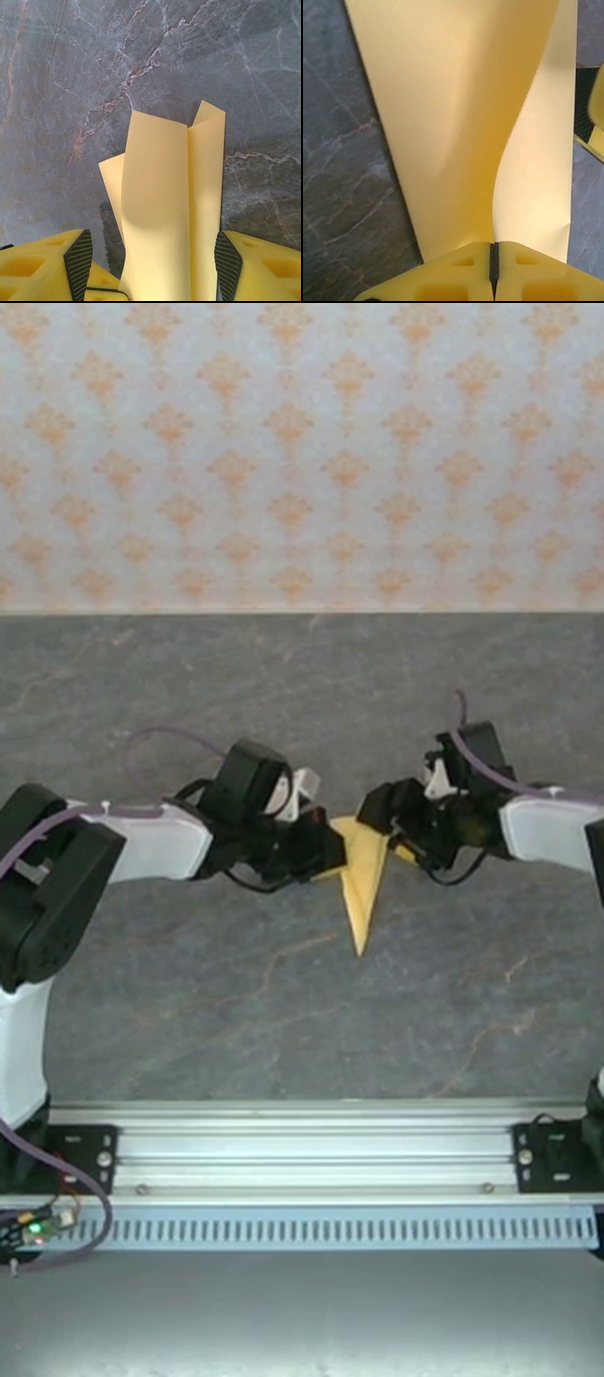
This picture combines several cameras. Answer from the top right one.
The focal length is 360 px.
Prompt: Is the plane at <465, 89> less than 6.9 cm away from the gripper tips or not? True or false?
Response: True.

